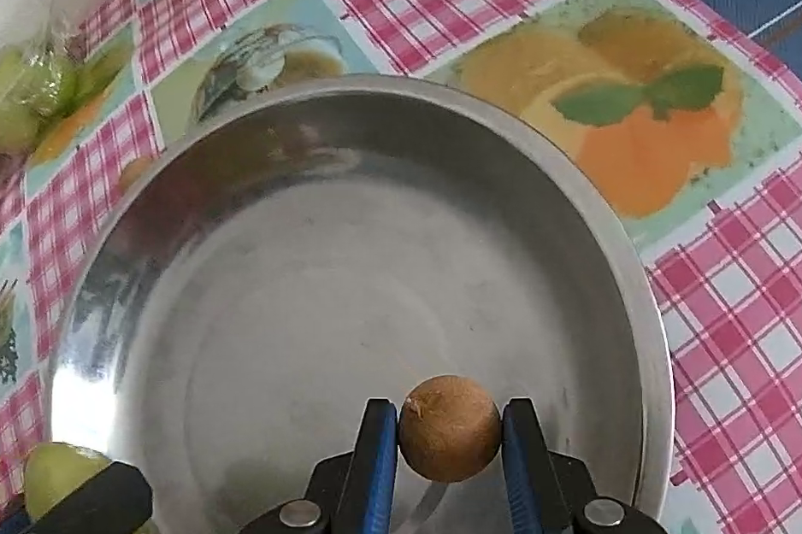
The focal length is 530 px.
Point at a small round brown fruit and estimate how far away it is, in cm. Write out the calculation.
Location: (447, 424)
Endpoints: (450, 375), (450, 482)
Span in the image = 482 - 375 = 107 px
Physical span: about 2.5 cm
Distance = focal length * physical span / span in the image = 530 * 2.5 / 107 = 12.4 cm
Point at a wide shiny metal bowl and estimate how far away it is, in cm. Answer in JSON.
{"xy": [343, 243], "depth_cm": 19.8}
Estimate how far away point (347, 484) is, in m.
0.084
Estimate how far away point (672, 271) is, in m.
0.162
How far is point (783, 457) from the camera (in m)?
0.132
